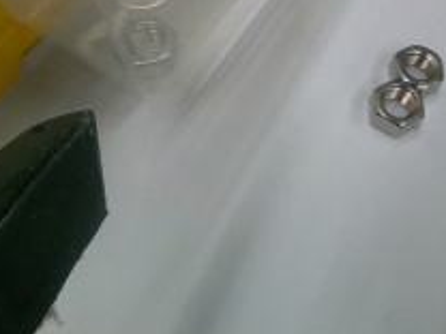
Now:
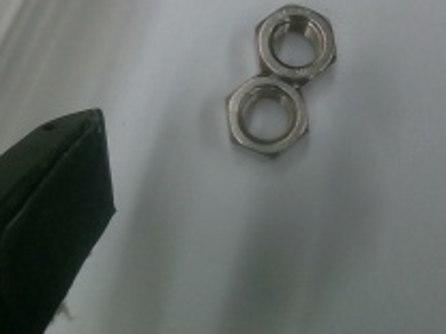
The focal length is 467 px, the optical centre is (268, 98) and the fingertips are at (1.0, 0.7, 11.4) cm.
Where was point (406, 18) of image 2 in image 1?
out of view
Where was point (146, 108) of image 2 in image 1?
[319, 92]
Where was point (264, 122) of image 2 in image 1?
[395, 108]
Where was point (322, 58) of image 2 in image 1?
[434, 77]
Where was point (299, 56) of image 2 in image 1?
[419, 74]
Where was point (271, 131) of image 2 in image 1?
[399, 113]
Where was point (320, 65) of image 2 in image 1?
[432, 81]
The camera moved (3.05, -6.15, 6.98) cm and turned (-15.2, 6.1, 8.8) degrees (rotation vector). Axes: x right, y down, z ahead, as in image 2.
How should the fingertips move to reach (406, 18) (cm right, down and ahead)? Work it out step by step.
Same point in image 1: out of view, so can't triangulate
Estimated depth ≈ 14.3 cm
Right of the camera = (x - centre x) * depth / focal length = (406 - 268) * 14.3 / 467 = 4.2 cm
Down from the camera = (y - centre y) * depth / focal length = (18 - 98) * 14.3 / 467 = -2.4 cm
From the fingertips = (right, down, depth) - fingertips = (4.2, -2.4, 14.3) - (1.0, 0.7, 11.4) = (3.2, -3.1, 2.9) cm
Is that point where the fingertips would close? no
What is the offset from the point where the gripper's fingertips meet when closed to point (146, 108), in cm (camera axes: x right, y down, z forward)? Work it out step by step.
Same point in image 1: (319, 92)
Lens distortion: small
With the camera's turn undone = (319, 92) rotated by (15.2, -6.1, -8.8) degrees = (259, -39)
Parallax in y = -39 - 108 = -147 px
Pixels from centre = -39 - 98 = -137 px
Depth = (focal length * move down - pixels from centre * move ahead) / parallax = (467 * (-6.15) - (-137) * 6.98) / (-147) = (-2872.05 - (-956.26)) / (-147) = -1915.79 / (-147) = 13.0 cm
Right of the camera = (x - centre x) * depth / focal length = (146 - 268) * 13.0 / 467 = -3.4 cm
Down from the camera = (y - centre y) * depth / focal length = (108 - 98) * 13.0 / 467 = 0.3 cm
From the fingertips = (right, down, depth) - fingertips = (-3.4, 0.3, 13.0) - (1.0, 0.7, 11.4) = (-4.4, -0.4, 1.6) cm
Is that point where the fingertips would close? no
